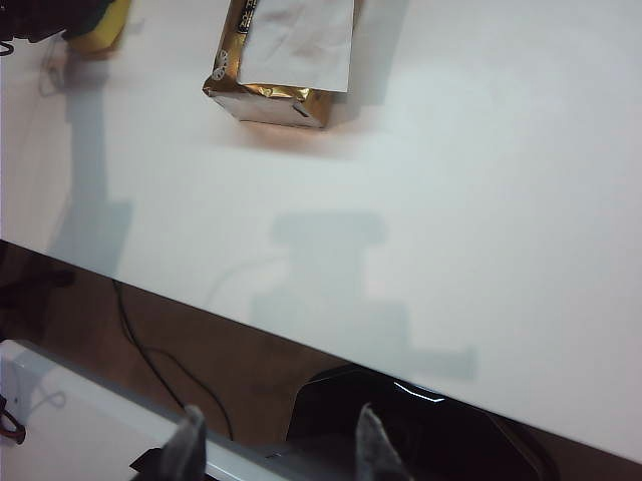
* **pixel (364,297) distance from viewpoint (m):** 0.342
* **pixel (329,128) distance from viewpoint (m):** 0.385
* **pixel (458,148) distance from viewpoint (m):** 0.330
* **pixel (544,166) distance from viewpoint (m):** 0.301
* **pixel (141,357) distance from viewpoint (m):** 1.610
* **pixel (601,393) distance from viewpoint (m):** 0.263
